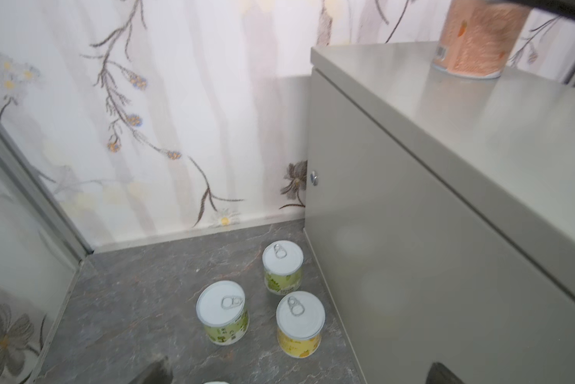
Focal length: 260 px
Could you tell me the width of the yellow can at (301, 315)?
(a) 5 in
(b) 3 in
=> (b)
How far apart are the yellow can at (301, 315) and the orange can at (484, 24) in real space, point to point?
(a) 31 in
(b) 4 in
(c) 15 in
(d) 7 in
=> (c)
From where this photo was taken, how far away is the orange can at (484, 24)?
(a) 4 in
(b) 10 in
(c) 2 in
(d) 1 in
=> (b)
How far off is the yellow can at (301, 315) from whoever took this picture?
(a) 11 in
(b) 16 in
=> (b)
